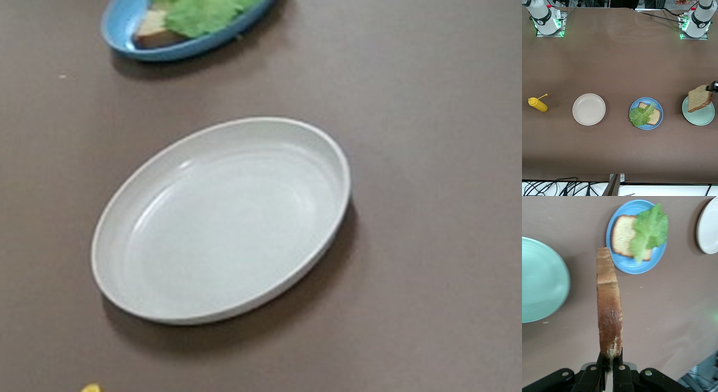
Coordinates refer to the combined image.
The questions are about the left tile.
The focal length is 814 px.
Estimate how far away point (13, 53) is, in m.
0.94
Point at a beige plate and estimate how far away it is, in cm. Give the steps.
Location: (221, 216)
Opposite edges: (96, 285), (346, 160)
Span in the image = sqrt((346 - 96)**2 + (285 - 160)**2) = 280 px
Real span ~ 20.0 cm
Distance from the camera = focal length * real span / span in the image = 814 * 20.0 / 280 = 58.1 cm
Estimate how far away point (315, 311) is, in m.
0.53
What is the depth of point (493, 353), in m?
0.46
